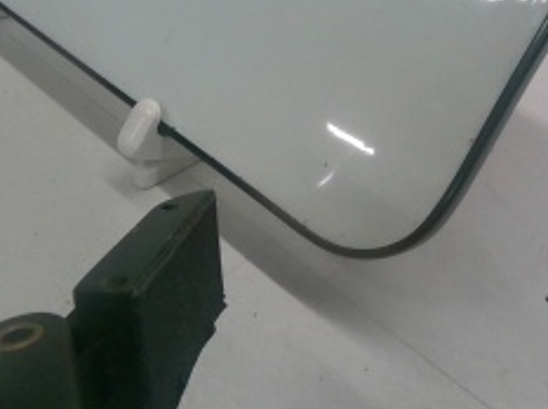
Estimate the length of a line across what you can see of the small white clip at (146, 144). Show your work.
Real size ≈ 2.8 cm
Endpoints: (127, 116), (168, 174)
Size in pixels = √((168 − 127)² + (174 − 116)²) = 71 px
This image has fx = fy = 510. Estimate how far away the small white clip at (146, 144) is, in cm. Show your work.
Distance = focal length × real size / size in pixels = 510 × 2.8 / 71 = 20.1 cm
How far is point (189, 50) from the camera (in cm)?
19.0
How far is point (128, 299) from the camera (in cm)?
6.7
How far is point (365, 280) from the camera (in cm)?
18.8
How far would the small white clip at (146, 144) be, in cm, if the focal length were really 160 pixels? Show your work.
Distance = focal length × real size / size in pixels = 160 × 2.8 / 71 = 6.3 cm
